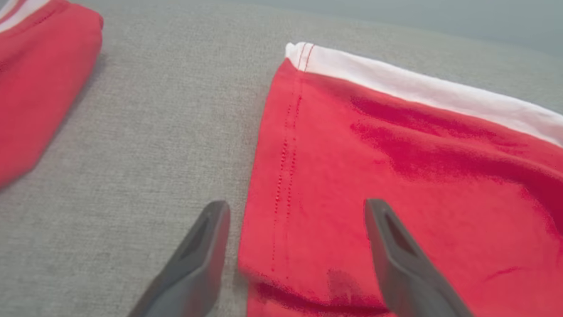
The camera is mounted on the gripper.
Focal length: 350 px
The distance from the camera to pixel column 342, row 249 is 13.7 cm.
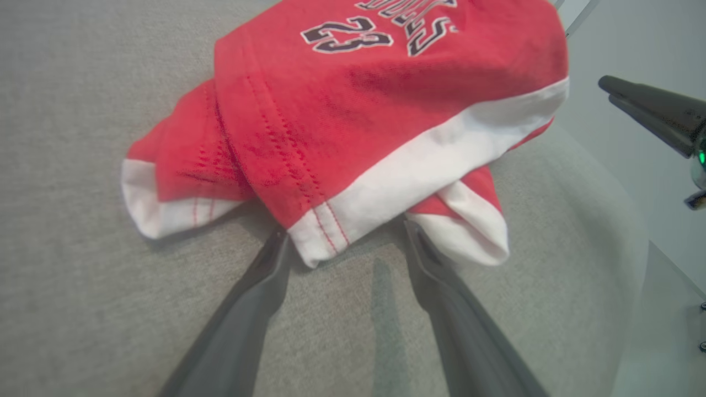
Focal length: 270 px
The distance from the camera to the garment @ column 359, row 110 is 9.5 cm.
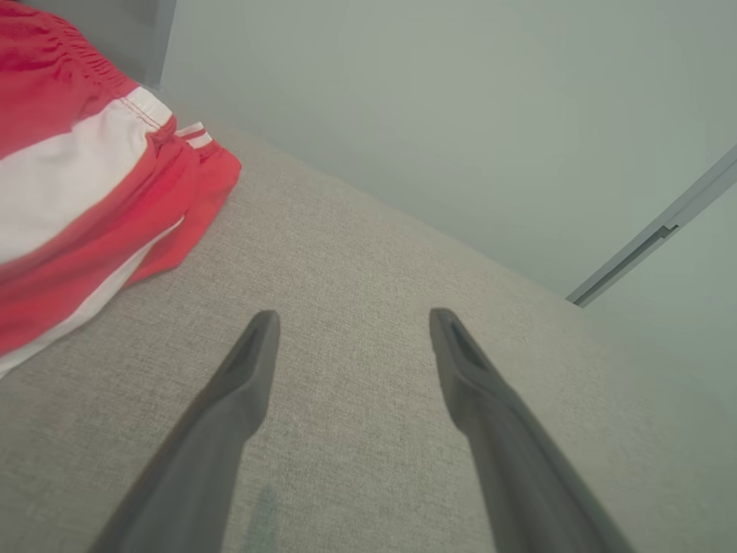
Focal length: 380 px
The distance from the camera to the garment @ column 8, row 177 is 13.8 cm.
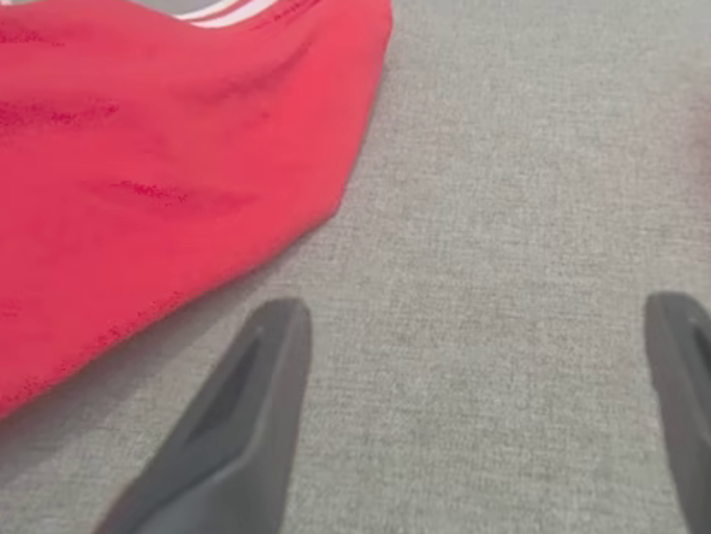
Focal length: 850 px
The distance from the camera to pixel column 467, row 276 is 23.1 cm.
